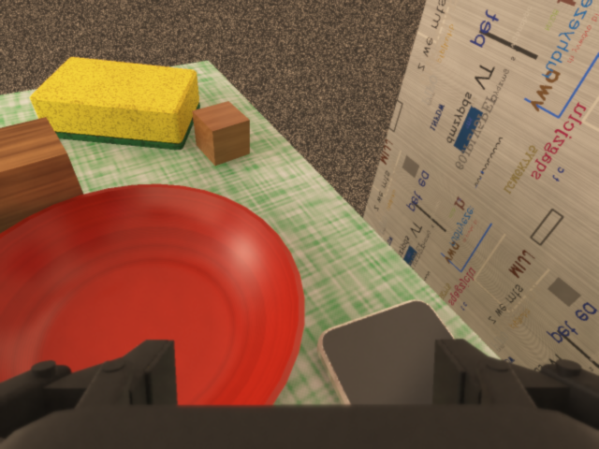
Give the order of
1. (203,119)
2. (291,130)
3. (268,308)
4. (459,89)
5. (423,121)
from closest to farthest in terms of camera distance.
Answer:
(268,308) → (203,119) → (459,89) → (423,121) → (291,130)

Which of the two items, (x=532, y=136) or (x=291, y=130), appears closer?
(x=532, y=136)

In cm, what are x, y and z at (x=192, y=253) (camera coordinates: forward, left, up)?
(24.3, 6.6, -1.8)

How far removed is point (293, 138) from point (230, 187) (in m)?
1.41

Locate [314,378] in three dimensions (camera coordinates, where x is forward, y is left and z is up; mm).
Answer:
(205, -8, -80)

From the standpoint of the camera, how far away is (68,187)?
0.741 ft

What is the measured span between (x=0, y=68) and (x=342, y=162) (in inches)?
65.42

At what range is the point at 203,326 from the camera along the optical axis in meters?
0.21

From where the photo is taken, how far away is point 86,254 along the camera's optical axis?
231mm

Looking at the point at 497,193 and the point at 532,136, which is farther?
the point at 497,193

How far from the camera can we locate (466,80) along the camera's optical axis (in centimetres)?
56.6

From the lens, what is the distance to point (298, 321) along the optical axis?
18.8cm

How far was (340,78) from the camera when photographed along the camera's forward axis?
6.899ft

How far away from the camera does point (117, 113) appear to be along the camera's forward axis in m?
0.30

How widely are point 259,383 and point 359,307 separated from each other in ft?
0.27

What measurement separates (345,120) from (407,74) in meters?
1.19

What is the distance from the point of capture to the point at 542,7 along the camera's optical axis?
1.489ft
